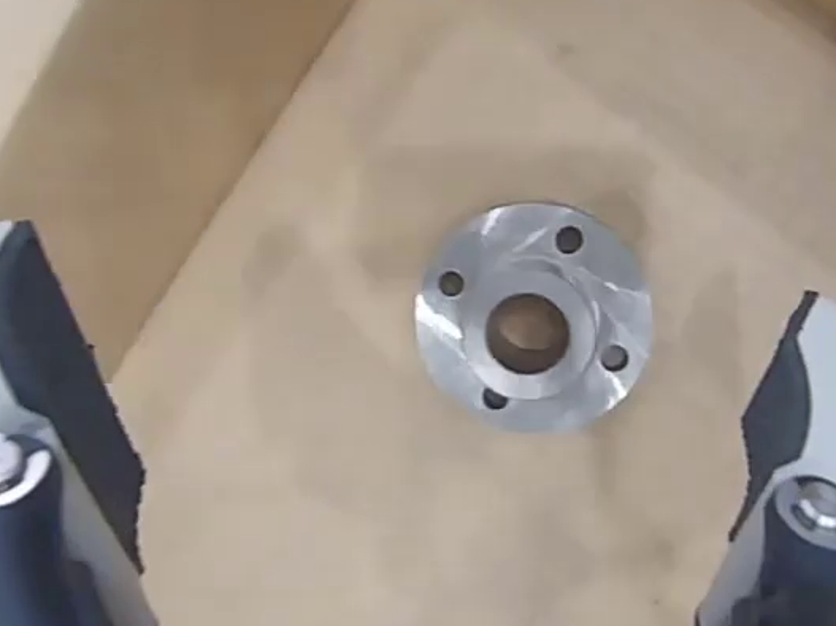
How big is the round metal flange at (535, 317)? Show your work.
Actual size ≈ 5.7 cm
Endpoints: (414, 317), (651, 317)
Size in the image = 651 - 414 = 237 px
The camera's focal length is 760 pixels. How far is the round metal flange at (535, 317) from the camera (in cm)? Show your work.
Distance from the camera = focal length · actual size / size in the image = 760 · 5.7 / 237 = 18.3 cm
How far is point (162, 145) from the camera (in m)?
0.176
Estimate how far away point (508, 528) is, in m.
0.198
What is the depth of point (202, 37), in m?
0.163
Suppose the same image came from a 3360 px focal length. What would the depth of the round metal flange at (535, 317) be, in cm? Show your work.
Distance from the camera = focal length · actual size / size in the image = 3360 · 5.7 / 237 = 80.8 cm
